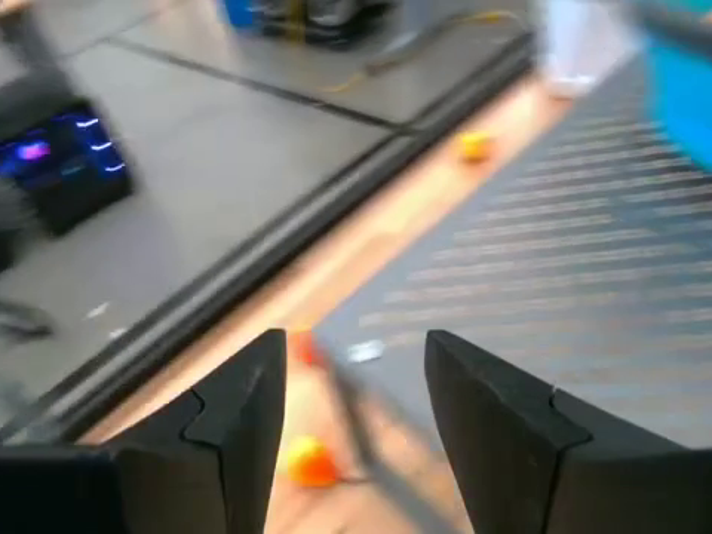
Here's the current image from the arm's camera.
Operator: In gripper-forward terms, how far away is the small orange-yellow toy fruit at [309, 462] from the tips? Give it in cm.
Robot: 15.2 cm in the pointing direction.
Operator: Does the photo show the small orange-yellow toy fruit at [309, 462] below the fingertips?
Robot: Yes.
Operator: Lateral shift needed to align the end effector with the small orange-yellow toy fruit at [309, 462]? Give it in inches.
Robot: Roughly 0.6 in to the left for the small orange-yellow toy fruit at [309, 462].
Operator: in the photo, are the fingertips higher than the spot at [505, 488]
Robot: Yes.
